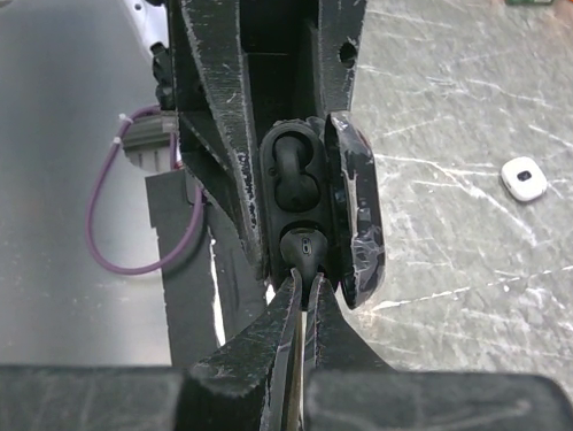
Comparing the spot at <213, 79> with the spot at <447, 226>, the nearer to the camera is the spot at <213, 79>.
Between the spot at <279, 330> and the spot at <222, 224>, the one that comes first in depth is the spot at <279, 330>.
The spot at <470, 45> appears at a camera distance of 628 millimeters.
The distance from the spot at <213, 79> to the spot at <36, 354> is 426 millimeters.
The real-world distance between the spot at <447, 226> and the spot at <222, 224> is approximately 263 millimeters.
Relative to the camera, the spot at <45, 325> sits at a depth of 480 millimeters.
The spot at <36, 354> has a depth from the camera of 469 millimeters.
